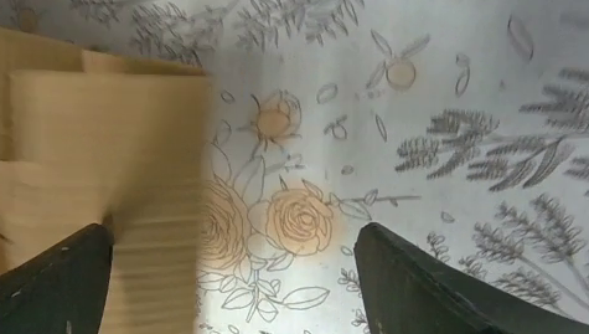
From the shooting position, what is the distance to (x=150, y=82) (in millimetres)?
136

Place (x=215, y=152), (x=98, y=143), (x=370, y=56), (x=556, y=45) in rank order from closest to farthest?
(x=98, y=143)
(x=556, y=45)
(x=370, y=56)
(x=215, y=152)

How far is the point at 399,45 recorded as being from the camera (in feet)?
0.57

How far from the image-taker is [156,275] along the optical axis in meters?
0.15

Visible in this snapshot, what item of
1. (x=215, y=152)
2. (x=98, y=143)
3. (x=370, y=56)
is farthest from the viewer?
(x=215, y=152)

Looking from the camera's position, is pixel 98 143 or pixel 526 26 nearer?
pixel 98 143

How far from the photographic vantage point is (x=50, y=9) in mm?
229

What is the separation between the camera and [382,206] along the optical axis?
0.616 ft

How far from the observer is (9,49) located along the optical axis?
140mm

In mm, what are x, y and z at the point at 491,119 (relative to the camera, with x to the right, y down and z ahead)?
(58, -14, 168)

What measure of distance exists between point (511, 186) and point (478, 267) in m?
0.03

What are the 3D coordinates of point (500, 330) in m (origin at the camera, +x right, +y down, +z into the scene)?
(0.028, 0.023, 0.077)

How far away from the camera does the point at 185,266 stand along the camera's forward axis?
0.15 meters

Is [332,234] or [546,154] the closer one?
[546,154]

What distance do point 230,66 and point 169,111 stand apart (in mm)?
65

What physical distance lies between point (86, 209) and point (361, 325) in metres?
0.11

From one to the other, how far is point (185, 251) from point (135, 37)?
10.4 cm

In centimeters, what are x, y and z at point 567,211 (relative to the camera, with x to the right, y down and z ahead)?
(7.9, 1.3, 16.6)

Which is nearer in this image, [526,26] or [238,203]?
[526,26]

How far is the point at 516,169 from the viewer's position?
168 millimetres

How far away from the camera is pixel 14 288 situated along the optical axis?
8.9 centimetres

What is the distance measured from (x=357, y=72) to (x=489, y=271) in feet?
0.25

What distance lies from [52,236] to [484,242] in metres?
0.13
